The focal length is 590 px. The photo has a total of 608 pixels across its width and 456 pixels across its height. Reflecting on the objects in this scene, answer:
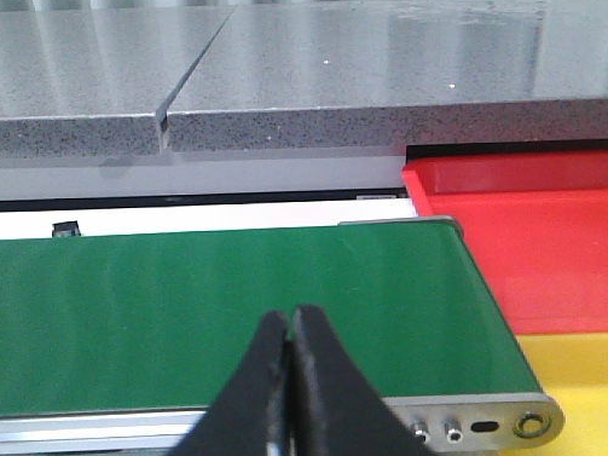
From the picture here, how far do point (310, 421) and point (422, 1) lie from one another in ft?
3.30

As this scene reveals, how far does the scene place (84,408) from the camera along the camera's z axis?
0.846 ft

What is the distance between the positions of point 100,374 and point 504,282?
294 mm

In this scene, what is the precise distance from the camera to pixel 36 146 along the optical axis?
0.53 meters

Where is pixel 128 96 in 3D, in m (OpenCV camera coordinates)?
(-0.168, -0.126, 0.561)

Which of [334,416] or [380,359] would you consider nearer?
[334,416]

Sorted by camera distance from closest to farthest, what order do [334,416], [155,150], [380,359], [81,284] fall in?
[334,416] → [380,359] → [81,284] → [155,150]

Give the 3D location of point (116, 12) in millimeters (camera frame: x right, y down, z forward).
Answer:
(-321, -369, 999)

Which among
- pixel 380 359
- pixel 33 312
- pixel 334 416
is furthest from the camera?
pixel 33 312

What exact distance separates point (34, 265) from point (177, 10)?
755 millimetres

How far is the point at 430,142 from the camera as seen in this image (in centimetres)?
53.1

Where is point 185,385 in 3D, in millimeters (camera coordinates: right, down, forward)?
(-53, 69, 268)

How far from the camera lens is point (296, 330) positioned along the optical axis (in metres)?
0.10

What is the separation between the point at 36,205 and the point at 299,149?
0.26 meters

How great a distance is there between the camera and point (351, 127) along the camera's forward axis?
52.4 centimetres

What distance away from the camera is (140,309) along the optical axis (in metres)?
0.32

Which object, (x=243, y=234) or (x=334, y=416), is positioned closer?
(x=334, y=416)

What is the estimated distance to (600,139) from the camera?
0.54 m

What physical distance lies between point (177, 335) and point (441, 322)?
13.1 centimetres

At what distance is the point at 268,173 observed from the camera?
0.56 metres

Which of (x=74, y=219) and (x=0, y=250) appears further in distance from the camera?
(x=74, y=219)

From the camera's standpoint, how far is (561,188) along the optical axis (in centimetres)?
56.0
